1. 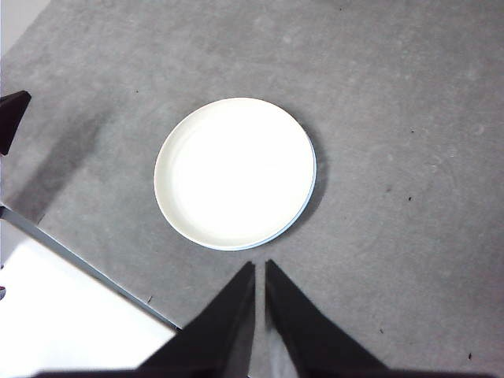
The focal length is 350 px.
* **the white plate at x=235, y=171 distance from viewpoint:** 46.8 centimetres
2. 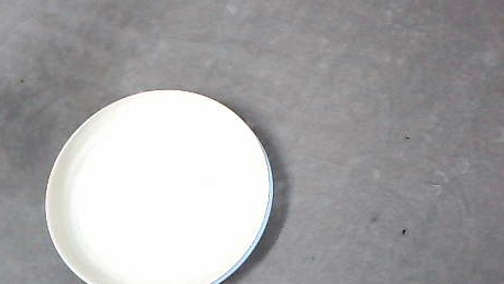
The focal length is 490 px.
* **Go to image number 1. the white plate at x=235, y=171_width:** 20.3 centimetres
